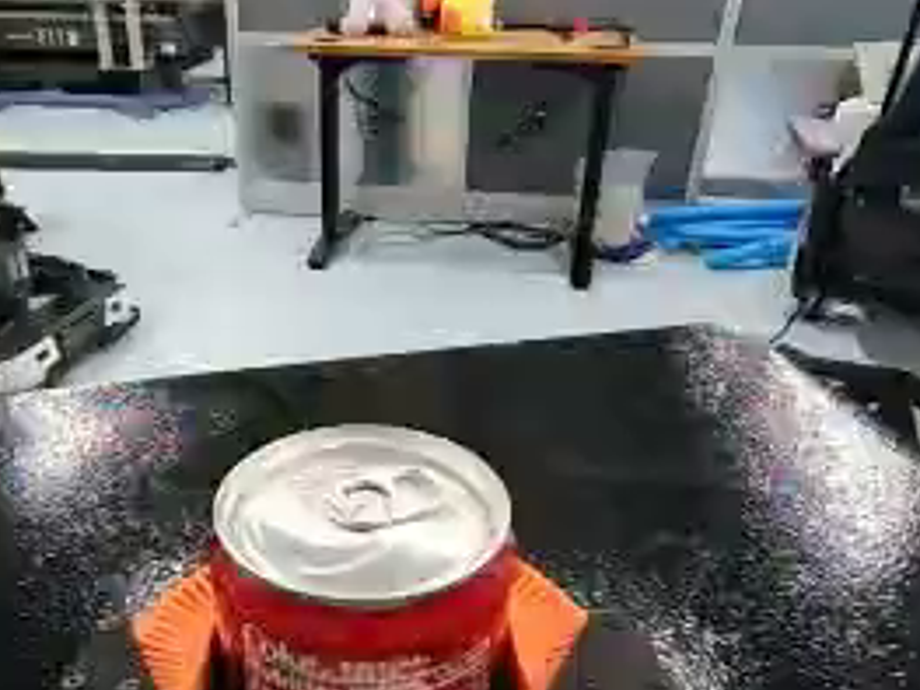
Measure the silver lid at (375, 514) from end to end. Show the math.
True span ≈ 5.5 cm
Opposite edges: (215, 514), (508, 514)
Span in the image = 508 − 215 = 293 px
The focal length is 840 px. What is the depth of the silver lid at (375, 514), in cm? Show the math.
Distance = focal length × true span ÷ span in the image = 840 × 5.5 ÷ 293 = 15.8 cm
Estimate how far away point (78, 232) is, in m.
3.14
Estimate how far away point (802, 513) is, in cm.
32.9
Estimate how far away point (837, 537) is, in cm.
31.6
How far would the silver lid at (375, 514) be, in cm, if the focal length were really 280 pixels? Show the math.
Distance = focal length × true span ÷ span in the image = 280 × 5.5 ÷ 293 = 5.3 cm
